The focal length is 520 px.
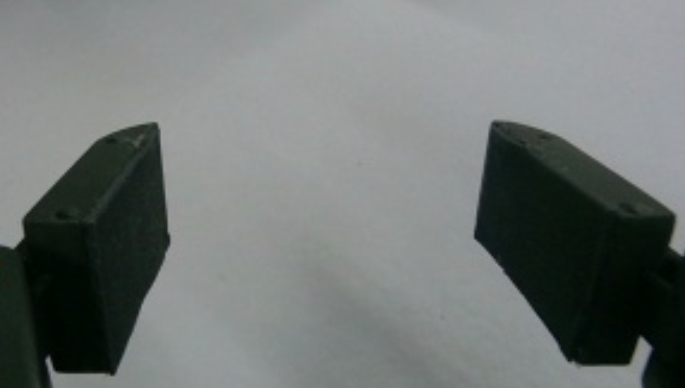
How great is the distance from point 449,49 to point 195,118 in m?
0.106

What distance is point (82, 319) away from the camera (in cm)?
7.2

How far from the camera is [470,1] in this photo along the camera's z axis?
23.1 cm

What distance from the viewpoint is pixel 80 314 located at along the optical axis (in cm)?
7.2

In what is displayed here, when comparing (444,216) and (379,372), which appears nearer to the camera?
(379,372)

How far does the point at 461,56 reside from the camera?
0.212m

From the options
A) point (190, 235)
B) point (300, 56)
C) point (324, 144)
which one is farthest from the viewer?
point (300, 56)

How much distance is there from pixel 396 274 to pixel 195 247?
0.064m

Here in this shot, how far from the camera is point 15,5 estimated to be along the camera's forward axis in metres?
0.246

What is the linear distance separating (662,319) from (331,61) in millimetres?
162

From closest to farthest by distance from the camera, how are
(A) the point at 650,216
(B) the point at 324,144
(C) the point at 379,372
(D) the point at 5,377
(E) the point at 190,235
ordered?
(D) the point at 5,377 → (A) the point at 650,216 → (C) the point at 379,372 → (E) the point at 190,235 → (B) the point at 324,144

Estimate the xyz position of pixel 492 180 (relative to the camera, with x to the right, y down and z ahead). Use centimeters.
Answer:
(2.8, -0.3, 10.3)

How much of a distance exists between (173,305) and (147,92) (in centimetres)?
9.7

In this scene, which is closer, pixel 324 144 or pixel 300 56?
pixel 324 144

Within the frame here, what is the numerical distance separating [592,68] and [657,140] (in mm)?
37

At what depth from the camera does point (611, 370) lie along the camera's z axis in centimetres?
14.2

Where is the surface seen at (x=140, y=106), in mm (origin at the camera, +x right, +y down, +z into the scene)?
(-82, -35, 202)

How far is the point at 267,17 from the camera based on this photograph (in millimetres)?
231

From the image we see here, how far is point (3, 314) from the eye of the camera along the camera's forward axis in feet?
0.190

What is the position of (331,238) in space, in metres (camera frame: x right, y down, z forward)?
(-0.004, 0.014, 0.167)

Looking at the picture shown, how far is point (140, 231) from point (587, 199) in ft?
0.231

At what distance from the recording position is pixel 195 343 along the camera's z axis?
14.8cm

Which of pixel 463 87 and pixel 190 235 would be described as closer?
pixel 190 235
